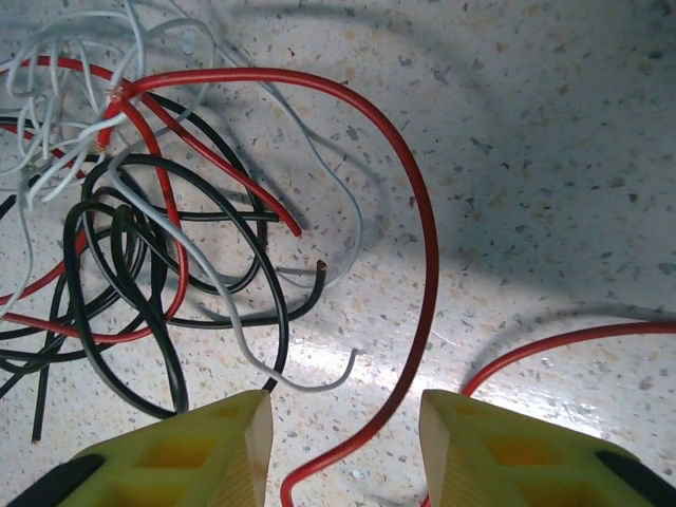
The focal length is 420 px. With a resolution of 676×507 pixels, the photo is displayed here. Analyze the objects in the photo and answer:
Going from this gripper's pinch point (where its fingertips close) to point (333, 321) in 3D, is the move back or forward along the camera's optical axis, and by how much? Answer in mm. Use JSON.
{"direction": "forward", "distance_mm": 57}

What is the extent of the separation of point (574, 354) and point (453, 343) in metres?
0.035

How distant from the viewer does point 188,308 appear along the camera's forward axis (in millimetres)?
175

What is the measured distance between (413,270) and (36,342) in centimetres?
20.8

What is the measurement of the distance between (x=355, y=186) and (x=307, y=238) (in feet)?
0.084

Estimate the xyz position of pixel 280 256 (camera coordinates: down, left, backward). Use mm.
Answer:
(-1, 22, -153)

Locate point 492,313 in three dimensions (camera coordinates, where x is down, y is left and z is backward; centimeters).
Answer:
(1.7, -4.8, -12.9)

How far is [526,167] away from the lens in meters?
0.117

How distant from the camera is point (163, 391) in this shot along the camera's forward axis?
0.190 metres

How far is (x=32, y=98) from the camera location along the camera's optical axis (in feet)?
0.534

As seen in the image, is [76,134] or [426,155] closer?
[426,155]

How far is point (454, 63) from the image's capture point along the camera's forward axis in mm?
119

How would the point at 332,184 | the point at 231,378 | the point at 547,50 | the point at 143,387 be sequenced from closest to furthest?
the point at 547,50 < the point at 332,184 < the point at 231,378 < the point at 143,387

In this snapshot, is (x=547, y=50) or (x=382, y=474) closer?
(x=547, y=50)

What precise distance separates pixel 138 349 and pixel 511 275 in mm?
163

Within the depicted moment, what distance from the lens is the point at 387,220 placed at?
0.135 meters

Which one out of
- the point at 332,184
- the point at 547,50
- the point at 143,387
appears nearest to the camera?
the point at 547,50

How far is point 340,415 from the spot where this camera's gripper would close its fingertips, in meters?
0.069

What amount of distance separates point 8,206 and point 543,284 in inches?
9.03

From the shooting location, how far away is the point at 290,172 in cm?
14.5

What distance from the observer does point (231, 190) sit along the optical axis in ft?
0.509

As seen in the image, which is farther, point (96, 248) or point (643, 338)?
point (96, 248)

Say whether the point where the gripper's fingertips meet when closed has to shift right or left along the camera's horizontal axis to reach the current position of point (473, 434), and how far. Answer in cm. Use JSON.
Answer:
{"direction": "right", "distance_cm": 2.1}

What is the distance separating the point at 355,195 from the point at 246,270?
0.053 m

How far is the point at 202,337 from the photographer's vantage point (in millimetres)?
175

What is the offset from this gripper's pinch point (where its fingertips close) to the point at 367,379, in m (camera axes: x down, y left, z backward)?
(0.010, -0.009, -0.057)

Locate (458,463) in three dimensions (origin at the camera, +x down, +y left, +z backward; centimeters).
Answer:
(3.3, -1.9, -6.5)
